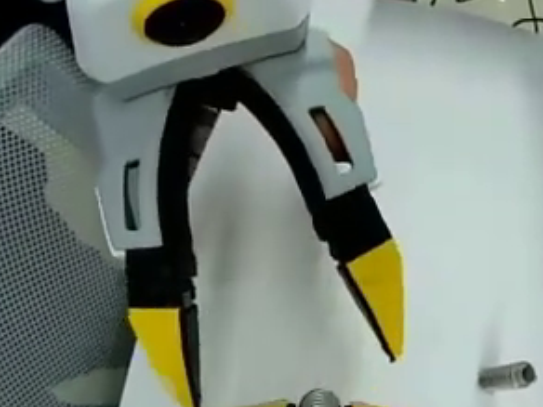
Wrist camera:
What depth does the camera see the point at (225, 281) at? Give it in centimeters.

I'd estimate 26.7 cm.

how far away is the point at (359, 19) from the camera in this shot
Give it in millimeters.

I'd say 392 mm.

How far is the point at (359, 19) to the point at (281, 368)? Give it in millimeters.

They're about 357 mm apart.

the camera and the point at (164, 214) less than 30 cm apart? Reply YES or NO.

YES.

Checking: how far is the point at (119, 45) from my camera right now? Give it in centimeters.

I'd estimate 10.3 cm.

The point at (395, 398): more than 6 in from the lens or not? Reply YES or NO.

YES.

